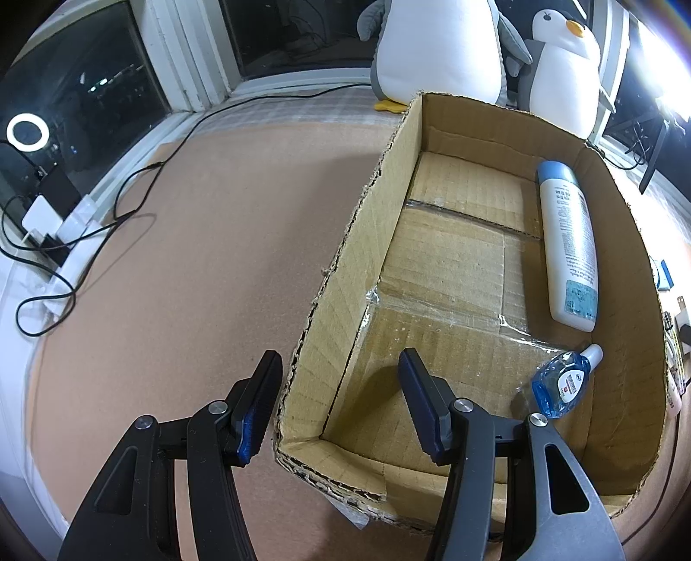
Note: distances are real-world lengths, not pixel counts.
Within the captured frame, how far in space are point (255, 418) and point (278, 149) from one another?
0.260m

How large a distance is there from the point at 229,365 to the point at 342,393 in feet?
0.226

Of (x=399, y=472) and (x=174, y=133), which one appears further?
(x=174, y=133)

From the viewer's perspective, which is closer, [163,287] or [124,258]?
[163,287]

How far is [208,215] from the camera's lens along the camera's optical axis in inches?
8.21

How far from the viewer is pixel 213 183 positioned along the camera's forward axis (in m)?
0.234

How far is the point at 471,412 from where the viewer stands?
0.068 m

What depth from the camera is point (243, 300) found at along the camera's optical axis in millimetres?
162

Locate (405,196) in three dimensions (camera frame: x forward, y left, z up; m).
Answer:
(0.183, -0.047, 0.068)

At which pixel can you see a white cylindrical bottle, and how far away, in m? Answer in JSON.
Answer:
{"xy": [568, 242], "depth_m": 0.123}

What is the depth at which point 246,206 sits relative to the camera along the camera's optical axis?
0.208 meters

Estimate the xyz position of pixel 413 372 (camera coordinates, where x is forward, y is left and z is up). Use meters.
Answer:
(0.097, -0.028, -0.033)

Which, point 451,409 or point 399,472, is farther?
point 399,472

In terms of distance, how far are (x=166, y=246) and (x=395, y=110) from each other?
29.9 cm

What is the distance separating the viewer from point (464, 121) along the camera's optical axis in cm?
17.9

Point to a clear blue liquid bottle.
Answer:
(562, 384)

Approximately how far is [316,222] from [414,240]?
0.071 metres

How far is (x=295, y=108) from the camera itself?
313 mm

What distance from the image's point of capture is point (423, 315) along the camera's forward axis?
0.459 ft

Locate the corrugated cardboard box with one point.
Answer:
(376,242)
